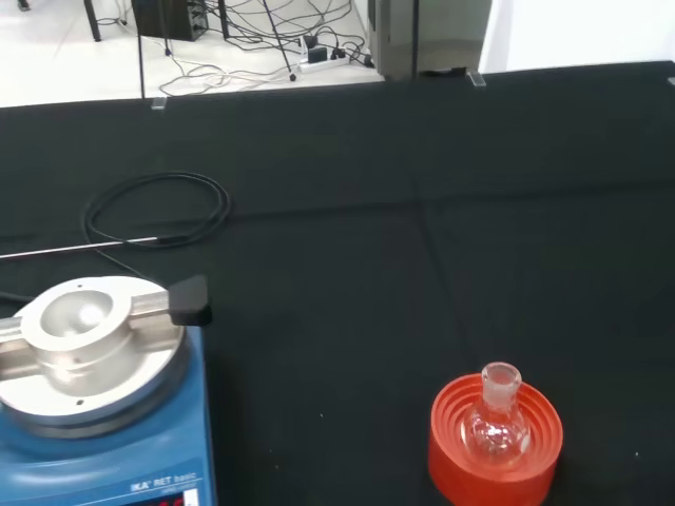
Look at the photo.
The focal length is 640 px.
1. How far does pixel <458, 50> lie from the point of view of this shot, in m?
about 2.353 m
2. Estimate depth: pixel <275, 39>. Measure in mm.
about 2933 mm
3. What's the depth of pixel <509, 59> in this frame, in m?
about 2.069 m
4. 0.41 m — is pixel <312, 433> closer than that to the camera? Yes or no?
no
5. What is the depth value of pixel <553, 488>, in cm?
about 48.8 cm
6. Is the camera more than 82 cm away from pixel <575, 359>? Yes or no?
no
